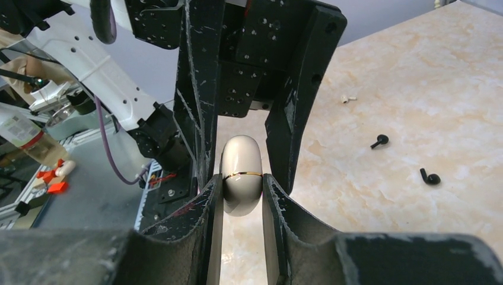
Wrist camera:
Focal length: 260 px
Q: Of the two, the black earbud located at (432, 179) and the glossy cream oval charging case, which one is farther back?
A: The black earbud.
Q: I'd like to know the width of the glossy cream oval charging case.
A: ~21 mm.
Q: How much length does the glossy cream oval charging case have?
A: ~46 mm.
